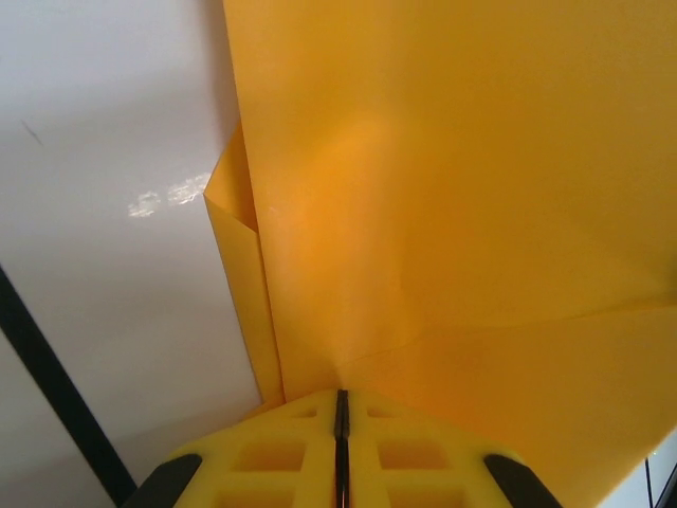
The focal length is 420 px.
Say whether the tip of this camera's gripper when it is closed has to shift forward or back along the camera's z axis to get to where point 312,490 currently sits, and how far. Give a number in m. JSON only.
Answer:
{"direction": "back", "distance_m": 0.039}

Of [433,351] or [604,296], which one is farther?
[604,296]

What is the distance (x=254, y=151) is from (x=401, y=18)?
0.145ft

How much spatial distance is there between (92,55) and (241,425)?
0.065 m

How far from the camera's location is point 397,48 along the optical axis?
9.0cm

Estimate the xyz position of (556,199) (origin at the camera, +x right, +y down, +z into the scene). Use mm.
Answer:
(62, -16, 117)

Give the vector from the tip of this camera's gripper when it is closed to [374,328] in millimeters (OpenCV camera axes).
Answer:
(8, -17, 5)

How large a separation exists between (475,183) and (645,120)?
0.057 m

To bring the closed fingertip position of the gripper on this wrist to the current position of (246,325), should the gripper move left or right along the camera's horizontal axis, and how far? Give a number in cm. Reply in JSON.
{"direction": "left", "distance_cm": 1.9}

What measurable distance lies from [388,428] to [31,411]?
5.6cm

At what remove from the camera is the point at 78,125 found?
0.208ft

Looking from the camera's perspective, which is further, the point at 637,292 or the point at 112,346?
the point at 637,292

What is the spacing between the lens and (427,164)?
0.327 feet

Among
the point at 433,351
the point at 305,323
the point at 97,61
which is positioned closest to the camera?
the point at 97,61

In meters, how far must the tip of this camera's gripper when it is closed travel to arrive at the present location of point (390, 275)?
0.032

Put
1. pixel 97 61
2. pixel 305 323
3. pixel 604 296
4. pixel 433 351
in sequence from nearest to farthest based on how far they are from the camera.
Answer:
1. pixel 97 61
2. pixel 305 323
3. pixel 433 351
4. pixel 604 296

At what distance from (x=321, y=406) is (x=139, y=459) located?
33 mm

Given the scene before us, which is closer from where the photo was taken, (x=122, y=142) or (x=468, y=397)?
(x=122, y=142)

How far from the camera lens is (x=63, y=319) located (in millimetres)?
64

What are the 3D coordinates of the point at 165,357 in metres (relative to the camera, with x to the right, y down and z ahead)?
(-0.030, 0.018, 0.074)

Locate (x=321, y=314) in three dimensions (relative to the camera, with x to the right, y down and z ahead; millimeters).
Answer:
(-3, 12, 89)

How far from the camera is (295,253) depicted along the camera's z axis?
8.3 centimetres

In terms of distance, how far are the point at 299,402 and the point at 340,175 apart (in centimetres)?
4.6

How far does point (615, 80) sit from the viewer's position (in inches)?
4.40

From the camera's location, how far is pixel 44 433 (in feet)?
0.210

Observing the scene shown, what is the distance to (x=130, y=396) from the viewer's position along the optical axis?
71mm

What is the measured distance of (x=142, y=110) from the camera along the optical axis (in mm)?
69
